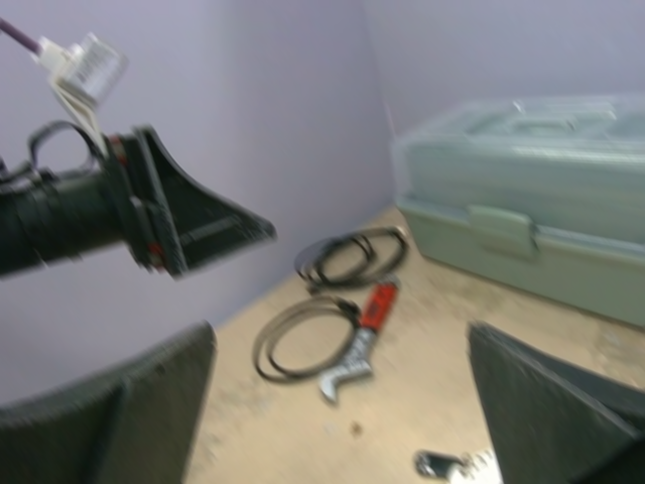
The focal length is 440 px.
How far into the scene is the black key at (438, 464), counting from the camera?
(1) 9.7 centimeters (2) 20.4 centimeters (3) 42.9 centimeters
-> 3
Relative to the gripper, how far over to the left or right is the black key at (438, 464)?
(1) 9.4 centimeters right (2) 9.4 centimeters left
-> 1
